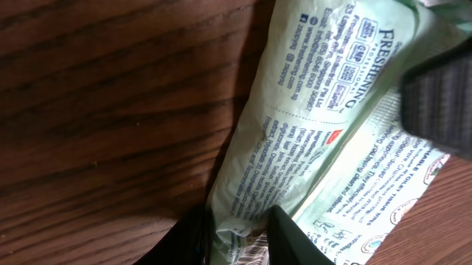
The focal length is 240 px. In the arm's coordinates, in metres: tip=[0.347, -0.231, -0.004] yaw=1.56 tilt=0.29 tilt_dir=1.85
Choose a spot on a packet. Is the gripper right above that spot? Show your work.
Packet: at (323, 159)
Going straight down, the gripper lands at: (233, 217)
Offset right in the picture ≈ 0.033 m
Offset up in the picture ≈ 0.025 m
Picture right, in the arm's axes = (cos(yaw), sin(yaw)) = (cos(1.56), sin(1.56)) = (0.011, 1.000)
Picture up, in the arm's axes = (-sin(yaw), cos(yaw)) = (-1.000, 0.011)
Move = offset right × picture right + offset up × picture up = 0.033 × (0.011, 1.000) + 0.025 × (-1.000, 0.011) = (-0.025, 0.033) m
New position = tip + move = (0.347, -0.231) + (-0.025, 0.033) = (0.322, -0.198) m
Length of the move = √((-0.025)² + 0.033²) = 0.041 m
Lined up (within 0.02 m)? 0.041 ≥ 0.02, so no
